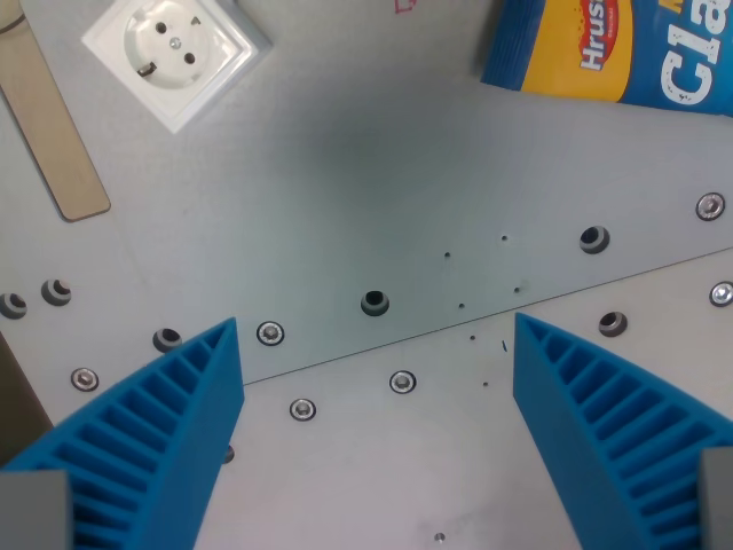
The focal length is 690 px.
<question>Between pixel (x=678, y=77) and pixel (x=286, y=454), what's the distance (inches)? Roughly is fine.</question>
<answer>11 inches.</answer>
<question>Between pixel (x=61, y=205) and pixel (x=346, y=244), what's the distance (inches)? Roughly is fine.</question>
<answer>5 inches.</answer>
<question>Between pixel (x=131, y=230) and pixel (x=348, y=169), what's the distance (inches)? Roughly is fine.</question>
<answer>4 inches.</answer>
